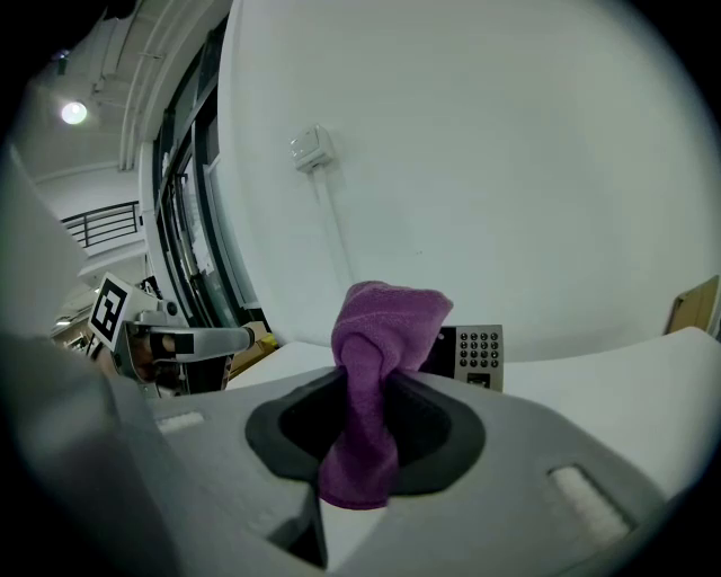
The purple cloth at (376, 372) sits 9 centimetres from the camera.
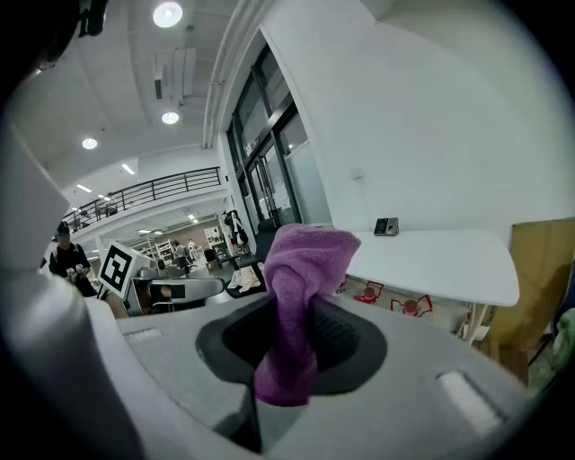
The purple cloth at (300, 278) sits 10 centimetres from the camera.
